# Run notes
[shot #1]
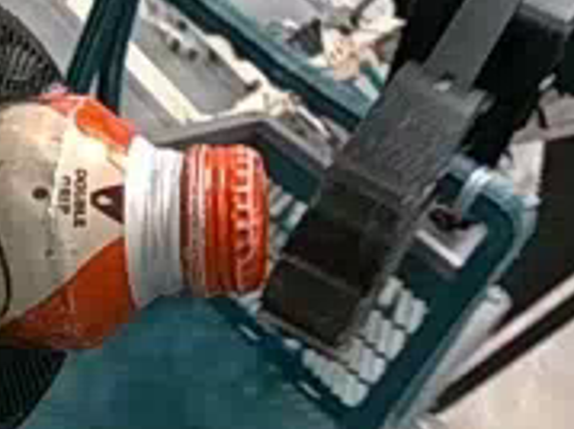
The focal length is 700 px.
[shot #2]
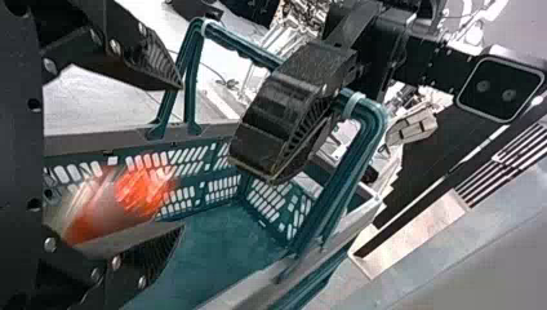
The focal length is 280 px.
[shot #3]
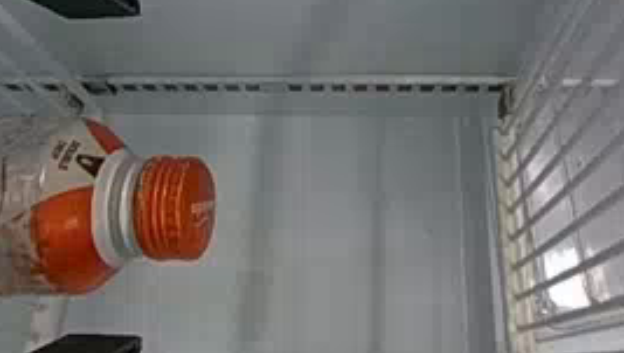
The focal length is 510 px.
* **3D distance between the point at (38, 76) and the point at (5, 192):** 16.4 cm
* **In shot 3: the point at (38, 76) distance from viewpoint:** 30.1 cm
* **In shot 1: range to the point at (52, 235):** 13.3 cm
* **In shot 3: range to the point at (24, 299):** 30.1 cm
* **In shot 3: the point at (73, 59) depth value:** 32.1 cm
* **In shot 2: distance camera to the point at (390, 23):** 16.6 cm
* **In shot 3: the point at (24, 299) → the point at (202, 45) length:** 18.2 cm
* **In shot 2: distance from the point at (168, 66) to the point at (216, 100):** 222.3 cm
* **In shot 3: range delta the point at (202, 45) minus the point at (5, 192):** 13.6 cm
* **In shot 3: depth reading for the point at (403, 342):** 30.6 cm
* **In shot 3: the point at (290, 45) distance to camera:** 29.4 cm
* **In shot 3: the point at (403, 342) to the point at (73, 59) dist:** 26.9 cm
